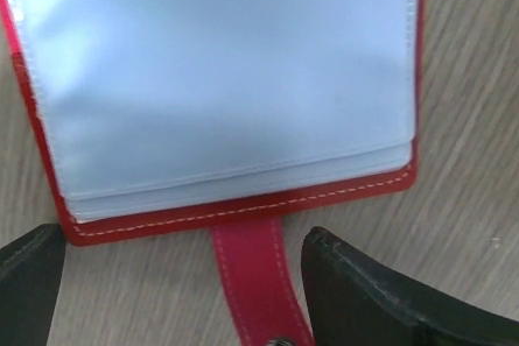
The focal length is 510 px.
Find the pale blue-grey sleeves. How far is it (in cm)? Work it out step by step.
Location: (215, 54)
Edges: (30, 71), (417, 13)
Size in pixels = sqrt((417 - 30)^2 + (71 - 13)^2) = 391 px
Real size: about 9.4 cm
Depth = focal length * real size / size in pixels = 510 * 9.4 / 391 = 12.3 cm
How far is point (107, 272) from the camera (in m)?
0.159
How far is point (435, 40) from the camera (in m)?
0.133
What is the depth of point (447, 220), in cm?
15.9
